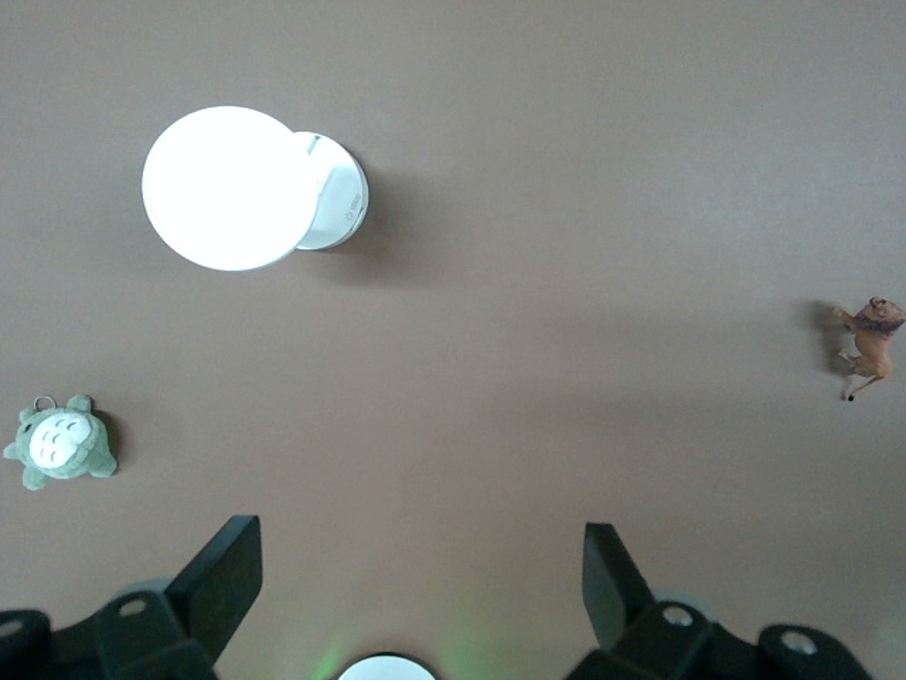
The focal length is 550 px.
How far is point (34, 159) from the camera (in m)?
0.589
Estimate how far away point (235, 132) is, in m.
0.378
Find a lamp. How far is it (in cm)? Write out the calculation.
Location: (241, 190)
Endpoints: (254, 111), (254, 267)
Apparent span = 267 - 111 = 156 px
Actual span ≈ 10.9 cm
Depth = focal length · actual span / apparent span = 550 · 10.9 / 156 = 38.4 cm
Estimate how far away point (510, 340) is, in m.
0.625
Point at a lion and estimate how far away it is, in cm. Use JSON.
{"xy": [879, 319], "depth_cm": 55.5}
